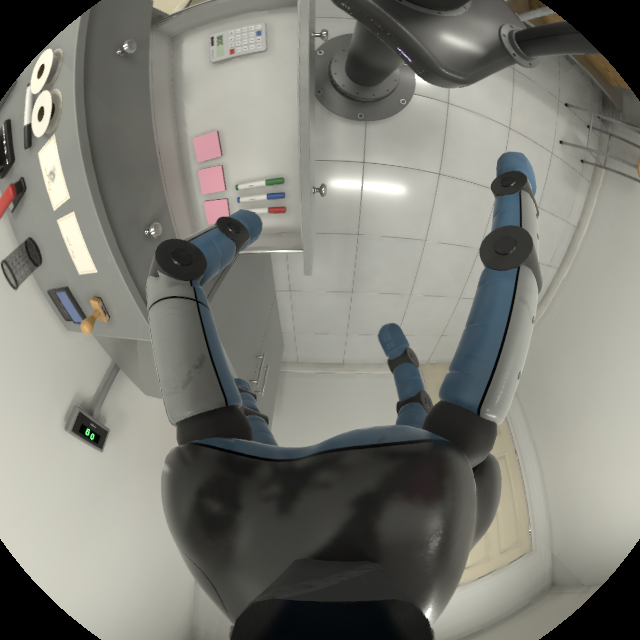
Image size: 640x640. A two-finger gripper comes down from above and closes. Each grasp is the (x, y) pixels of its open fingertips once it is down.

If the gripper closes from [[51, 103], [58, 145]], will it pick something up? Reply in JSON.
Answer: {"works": false, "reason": "finger_hits_object"}

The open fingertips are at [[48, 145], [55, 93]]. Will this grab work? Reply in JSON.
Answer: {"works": false, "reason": "finger_hits_object"}

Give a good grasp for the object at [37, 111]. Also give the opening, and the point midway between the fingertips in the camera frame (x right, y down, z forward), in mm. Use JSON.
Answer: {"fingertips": [[46, 137], [53, 86]], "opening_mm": 90, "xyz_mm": [-416, -320, 58]}

